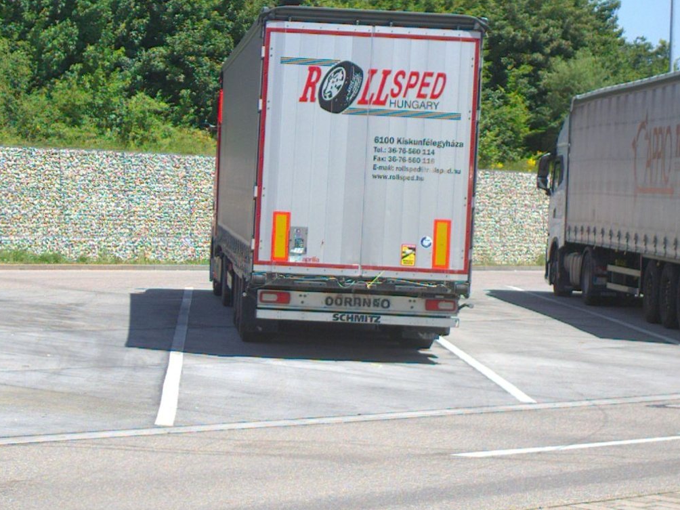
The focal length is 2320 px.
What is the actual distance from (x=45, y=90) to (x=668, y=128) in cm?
2127

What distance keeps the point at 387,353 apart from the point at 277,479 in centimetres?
1353

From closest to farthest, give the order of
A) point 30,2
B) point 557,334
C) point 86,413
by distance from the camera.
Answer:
point 86,413 → point 557,334 → point 30,2

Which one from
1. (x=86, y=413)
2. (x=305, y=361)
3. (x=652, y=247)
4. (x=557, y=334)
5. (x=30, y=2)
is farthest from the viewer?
(x=30, y=2)

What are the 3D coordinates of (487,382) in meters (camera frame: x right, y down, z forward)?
(1.56, 1.34, 24.69)

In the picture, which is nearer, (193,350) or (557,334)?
(193,350)

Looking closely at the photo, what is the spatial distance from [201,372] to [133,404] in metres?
3.74

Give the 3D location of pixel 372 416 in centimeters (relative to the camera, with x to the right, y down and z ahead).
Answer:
(28, 141, 2041)

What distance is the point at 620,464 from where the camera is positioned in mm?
16008

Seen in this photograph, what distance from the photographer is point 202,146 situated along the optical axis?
5762 cm

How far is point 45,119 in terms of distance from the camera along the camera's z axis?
55.4m

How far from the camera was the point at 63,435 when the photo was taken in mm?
17971

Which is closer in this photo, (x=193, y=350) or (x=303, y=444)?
(x=303, y=444)

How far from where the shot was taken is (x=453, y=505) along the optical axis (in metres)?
13.3

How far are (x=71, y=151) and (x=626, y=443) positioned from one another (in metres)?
36.2

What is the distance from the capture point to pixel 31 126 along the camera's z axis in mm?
55553

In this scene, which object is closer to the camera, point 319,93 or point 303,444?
point 303,444

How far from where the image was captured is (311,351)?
27.4 meters

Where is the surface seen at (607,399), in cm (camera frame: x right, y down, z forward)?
(268, 144, 2342)

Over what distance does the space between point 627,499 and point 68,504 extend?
3119 mm

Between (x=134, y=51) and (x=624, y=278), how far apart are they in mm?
18744

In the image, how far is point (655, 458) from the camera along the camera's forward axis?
16.5m

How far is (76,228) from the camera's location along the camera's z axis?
52681 mm
